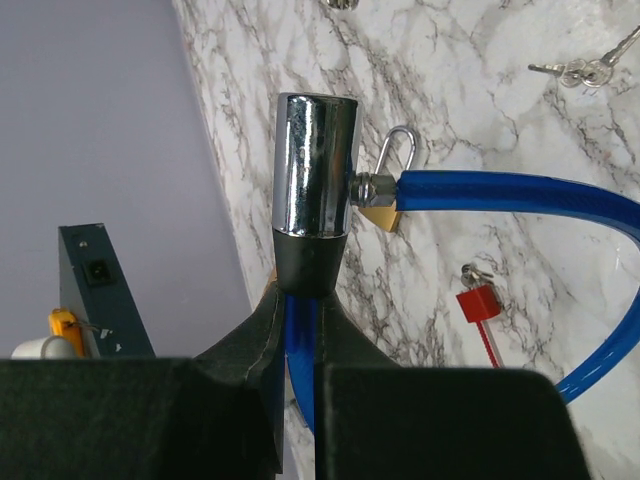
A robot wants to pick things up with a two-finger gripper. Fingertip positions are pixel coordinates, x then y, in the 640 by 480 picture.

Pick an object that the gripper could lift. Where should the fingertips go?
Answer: [[455, 314], [516, 295]]

